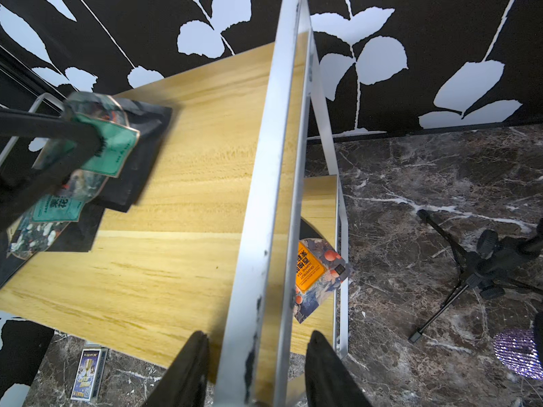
Compared with the fingertips, the small tripod seen at (484, 266) sits off to the side by 264 millimeters to the right.
The approach-axis offset between the TCP and the small tripod seen at (484, 266) is 147 millimeters.
